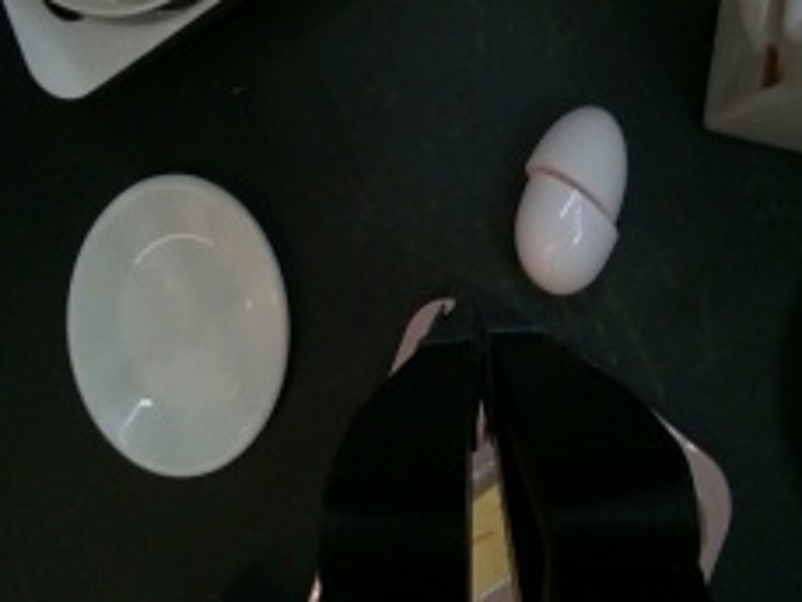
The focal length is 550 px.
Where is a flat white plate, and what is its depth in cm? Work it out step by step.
Location: (176, 327)
Edge pixels: (68, 327), (288, 327)
Apparent size = 288 - 68 = 220 px
True size ≈ 10.4 cm
Depth = focal length * true size / apparent size = 550 * 10.4 / 220 = 26.0 cm
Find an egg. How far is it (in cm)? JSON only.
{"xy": [572, 194], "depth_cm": 21.5}
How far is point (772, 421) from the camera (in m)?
0.243
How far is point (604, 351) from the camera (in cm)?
24.7
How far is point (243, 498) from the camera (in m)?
0.256
